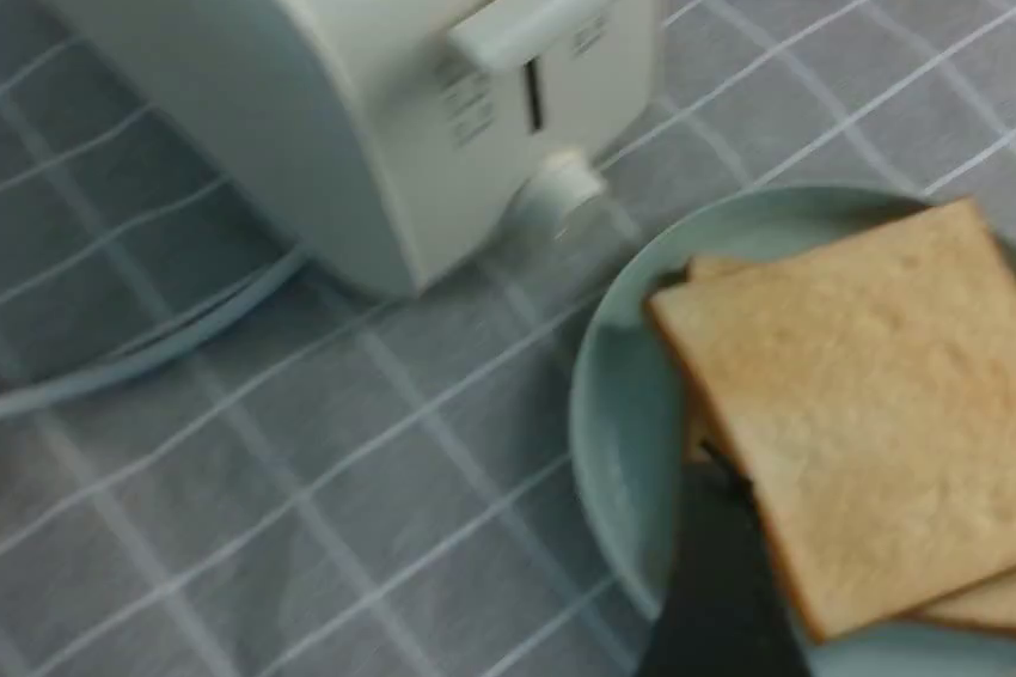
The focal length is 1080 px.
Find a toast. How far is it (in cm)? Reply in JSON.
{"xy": [936, 461], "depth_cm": 30.5}
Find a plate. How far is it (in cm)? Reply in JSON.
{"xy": [760, 225], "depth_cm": 36.3}
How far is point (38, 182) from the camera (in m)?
0.35
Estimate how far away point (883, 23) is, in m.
0.41
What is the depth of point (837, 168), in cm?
38.4
